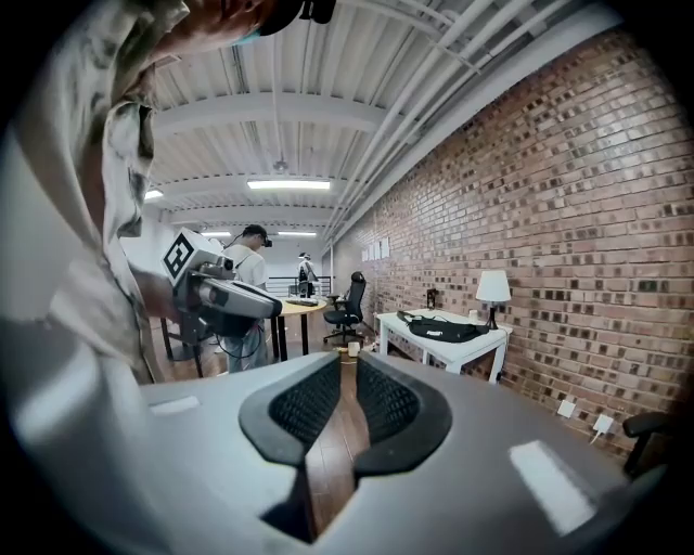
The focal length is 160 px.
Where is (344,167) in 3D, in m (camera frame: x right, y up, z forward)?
(-0.099, 1.932, 2.662)

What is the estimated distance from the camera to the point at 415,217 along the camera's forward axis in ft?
5.70

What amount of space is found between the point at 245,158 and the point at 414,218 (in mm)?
2880

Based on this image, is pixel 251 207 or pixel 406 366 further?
pixel 251 207

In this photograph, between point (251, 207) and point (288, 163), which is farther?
point (251, 207)

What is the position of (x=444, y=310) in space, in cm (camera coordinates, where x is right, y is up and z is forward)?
(85.3, -33.0, 134.8)

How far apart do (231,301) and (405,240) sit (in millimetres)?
2023

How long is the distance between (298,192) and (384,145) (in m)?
2.55

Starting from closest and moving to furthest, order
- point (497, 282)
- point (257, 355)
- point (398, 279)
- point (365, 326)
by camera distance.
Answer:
point (497, 282) < point (257, 355) < point (398, 279) < point (365, 326)

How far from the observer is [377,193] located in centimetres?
268.6

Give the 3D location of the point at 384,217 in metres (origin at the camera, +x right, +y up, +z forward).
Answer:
(0.553, 0.908, 2.510)

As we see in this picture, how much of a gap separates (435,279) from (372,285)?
61.51 inches

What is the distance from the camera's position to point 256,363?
1.07 metres

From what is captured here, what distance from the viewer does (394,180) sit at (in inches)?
84.09

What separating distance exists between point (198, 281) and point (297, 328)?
320.1cm

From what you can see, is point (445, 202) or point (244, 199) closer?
point (445, 202)

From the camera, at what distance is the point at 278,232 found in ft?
15.85

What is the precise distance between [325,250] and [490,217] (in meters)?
4.59

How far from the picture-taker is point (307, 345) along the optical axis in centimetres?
201.9

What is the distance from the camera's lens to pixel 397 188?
209.0 centimetres

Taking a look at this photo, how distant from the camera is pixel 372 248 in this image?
9.700 ft

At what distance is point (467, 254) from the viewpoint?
3.642 ft

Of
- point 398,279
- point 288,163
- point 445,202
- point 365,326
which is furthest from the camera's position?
point 365,326
